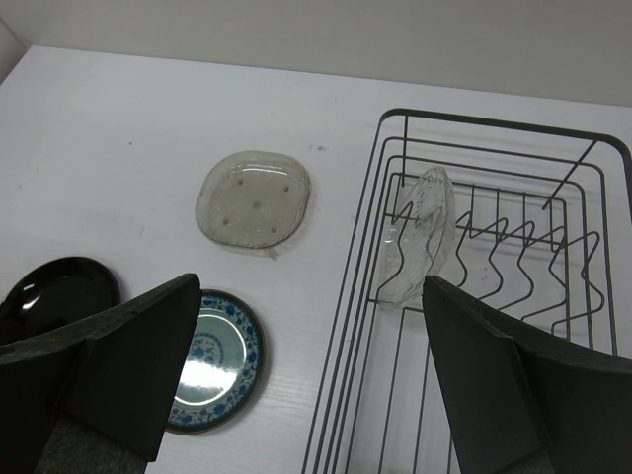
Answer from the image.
To protect a centred gripper from the black plate at (71, 288), on which side should a bumper pad go, right or left? -> left
Rotate the picture 90 degrees clockwise: which edge, bottom or top, is the dish rack at (531, 251) now closer to? -> bottom
